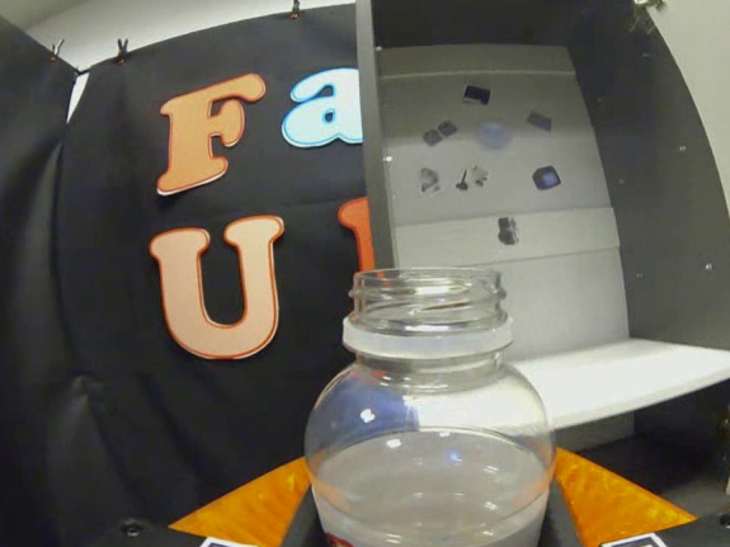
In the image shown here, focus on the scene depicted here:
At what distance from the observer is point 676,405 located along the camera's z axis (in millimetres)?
429

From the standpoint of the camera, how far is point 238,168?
88.4cm

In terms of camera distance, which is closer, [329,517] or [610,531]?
[610,531]

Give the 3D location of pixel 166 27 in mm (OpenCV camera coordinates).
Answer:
(-733, -922, 1028)

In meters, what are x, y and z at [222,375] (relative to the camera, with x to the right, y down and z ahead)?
(-0.316, 0.246, 0.832)

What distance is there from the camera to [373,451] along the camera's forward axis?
3.37 inches

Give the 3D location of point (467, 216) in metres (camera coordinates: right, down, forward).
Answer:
(0.159, -0.102, 0.624)

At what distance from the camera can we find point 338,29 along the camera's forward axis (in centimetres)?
96.2

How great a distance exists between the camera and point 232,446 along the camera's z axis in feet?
2.710

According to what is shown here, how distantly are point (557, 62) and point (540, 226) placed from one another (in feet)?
1.291

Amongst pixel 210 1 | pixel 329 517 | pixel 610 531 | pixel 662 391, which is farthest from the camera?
pixel 210 1

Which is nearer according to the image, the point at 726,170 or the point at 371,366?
the point at 371,366

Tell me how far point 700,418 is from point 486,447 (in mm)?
520

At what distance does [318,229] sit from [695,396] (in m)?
0.746

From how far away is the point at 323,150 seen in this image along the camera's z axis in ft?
2.869

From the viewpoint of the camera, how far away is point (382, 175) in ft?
1.025

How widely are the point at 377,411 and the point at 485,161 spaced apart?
62.8 cm

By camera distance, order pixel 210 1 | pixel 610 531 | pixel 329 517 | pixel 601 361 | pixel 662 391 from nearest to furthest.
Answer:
pixel 610 531, pixel 329 517, pixel 662 391, pixel 601 361, pixel 210 1

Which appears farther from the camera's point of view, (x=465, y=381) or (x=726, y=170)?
(x=726, y=170)

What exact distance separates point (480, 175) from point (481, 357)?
59.9 centimetres

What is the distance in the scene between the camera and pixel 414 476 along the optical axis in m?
0.081

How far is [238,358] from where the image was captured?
0.828 meters

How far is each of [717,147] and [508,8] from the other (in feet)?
1.349
